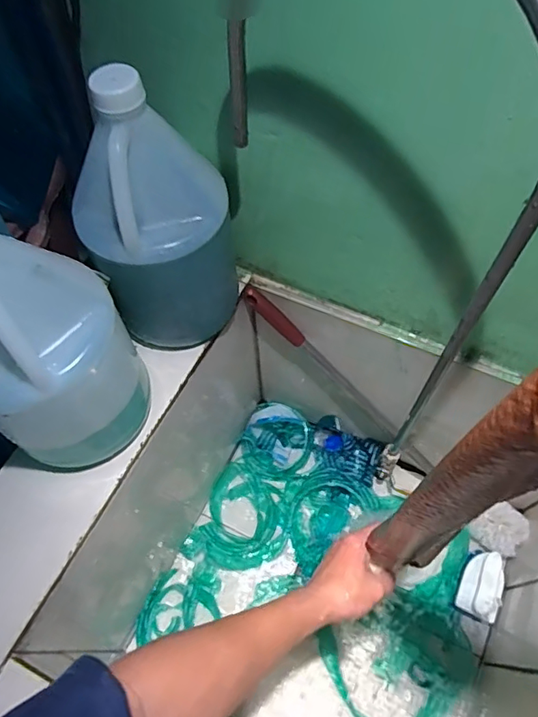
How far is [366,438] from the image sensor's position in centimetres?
87.5

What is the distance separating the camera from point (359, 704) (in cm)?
73.6

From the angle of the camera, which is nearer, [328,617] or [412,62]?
[412,62]

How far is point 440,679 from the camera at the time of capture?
73.8 centimetres

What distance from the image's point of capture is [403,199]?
0.474m

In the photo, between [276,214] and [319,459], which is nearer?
[276,214]

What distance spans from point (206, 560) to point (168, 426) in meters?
0.228

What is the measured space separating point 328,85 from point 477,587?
72.0cm

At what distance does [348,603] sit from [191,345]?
0.326 m

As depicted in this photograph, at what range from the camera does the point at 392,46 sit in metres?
0.382

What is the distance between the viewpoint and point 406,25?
0.370 meters

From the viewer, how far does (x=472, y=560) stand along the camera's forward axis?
801mm

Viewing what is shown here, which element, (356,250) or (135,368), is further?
(356,250)

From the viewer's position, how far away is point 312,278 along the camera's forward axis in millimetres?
621

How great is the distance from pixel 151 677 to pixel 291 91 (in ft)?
1.504

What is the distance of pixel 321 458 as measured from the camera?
887mm

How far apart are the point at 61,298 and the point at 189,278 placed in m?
0.138

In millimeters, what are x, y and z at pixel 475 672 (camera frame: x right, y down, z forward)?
(301, 457, 740)

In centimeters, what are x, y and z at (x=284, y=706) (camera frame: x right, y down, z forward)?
(2.2, 50.1, 73.2)

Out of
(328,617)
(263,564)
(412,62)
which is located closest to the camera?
(412,62)

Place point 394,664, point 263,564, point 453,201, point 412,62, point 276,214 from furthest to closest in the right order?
point 263,564
point 394,664
point 276,214
point 453,201
point 412,62

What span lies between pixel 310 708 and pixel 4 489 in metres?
0.538

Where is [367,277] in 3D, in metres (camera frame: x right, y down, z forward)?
(0.113, -0.092, 0.580)
